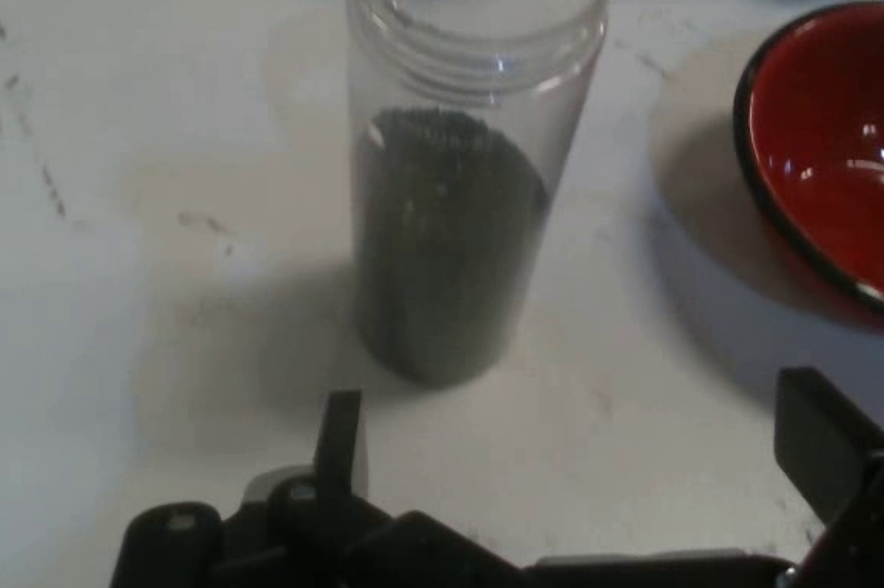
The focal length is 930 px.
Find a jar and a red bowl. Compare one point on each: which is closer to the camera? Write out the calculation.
Jar: pixel (478, 39), depth: about 19.4 cm
Red bowl: pixel (810, 90), depth: about 38.3 cm
Compare the depths: 19.4 < 38.3
Closer to the camera: jar
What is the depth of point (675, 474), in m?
0.328
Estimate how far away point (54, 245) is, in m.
0.370
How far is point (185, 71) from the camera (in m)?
0.421
